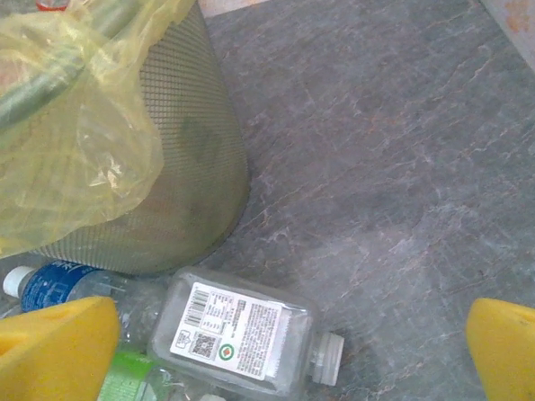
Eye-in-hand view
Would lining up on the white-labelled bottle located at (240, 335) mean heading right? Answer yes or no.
no
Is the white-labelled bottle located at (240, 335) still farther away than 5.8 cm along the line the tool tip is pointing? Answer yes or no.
yes
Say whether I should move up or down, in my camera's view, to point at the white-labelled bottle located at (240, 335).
Should be down.
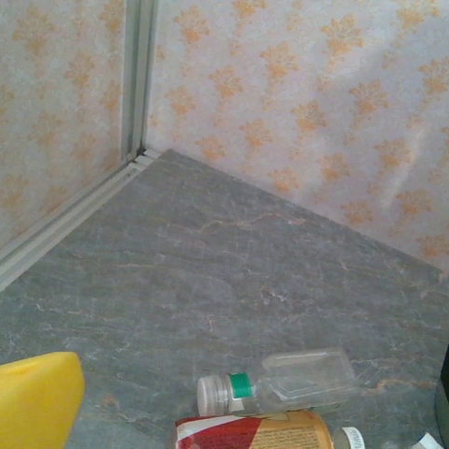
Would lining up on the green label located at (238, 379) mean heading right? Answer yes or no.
no
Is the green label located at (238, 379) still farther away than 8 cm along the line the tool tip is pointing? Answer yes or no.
yes
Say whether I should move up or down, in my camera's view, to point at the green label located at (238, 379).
Should be down.
